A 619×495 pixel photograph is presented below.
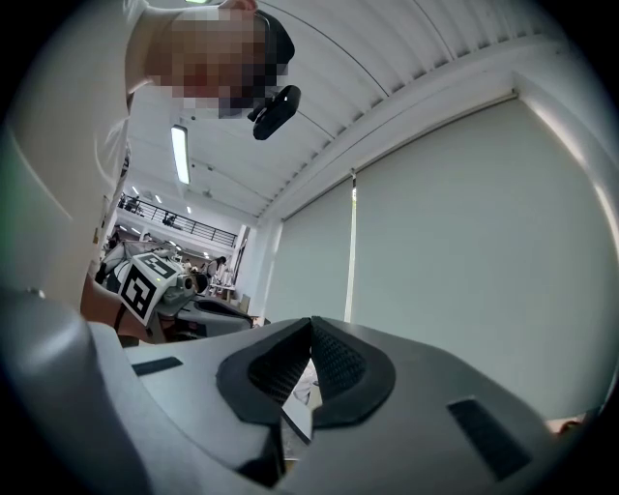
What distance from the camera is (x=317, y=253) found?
5.300 ft

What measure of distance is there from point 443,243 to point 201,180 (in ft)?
11.864

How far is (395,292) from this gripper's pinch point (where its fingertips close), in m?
0.934

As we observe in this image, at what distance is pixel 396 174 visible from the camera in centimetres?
106.4

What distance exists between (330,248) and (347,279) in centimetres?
40.3

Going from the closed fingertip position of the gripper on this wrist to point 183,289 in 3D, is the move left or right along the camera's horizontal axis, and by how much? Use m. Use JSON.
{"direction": "left", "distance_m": 0.198}

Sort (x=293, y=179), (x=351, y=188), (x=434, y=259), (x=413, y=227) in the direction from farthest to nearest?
(x=293, y=179)
(x=351, y=188)
(x=413, y=227)
(x=434, y=259)

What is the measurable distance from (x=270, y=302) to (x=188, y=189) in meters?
3.094

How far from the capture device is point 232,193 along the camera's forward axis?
275.6 cm

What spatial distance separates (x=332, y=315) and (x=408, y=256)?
0.765 meters

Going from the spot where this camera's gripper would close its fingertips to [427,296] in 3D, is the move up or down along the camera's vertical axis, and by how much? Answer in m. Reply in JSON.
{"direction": "down", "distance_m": 0.231}

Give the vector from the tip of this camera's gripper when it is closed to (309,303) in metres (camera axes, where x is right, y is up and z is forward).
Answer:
(-0.023, -0.547, 1.365)

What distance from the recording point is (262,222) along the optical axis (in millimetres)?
3315

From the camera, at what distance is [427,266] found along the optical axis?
0.722 m

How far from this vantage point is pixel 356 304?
3.385 feet

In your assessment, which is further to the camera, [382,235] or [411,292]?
[382,235]

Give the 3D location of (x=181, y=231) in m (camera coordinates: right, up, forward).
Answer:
(-4.789, 0.519, 4.335)

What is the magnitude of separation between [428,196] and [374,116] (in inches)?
34.91

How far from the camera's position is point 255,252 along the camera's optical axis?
3065 millimetres

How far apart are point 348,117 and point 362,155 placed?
0.436m

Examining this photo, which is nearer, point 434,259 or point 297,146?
point 434,259

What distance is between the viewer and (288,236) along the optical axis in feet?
7.975

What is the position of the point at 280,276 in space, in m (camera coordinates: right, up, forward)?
(-0.497, -0.489, 2.233)

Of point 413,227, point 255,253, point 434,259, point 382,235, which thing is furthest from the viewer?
point 255,253

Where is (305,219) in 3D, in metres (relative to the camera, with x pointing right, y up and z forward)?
(-0.098, 0.375, 2.110)

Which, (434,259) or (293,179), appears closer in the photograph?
(434,259)

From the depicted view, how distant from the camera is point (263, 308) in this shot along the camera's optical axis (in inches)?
94.95
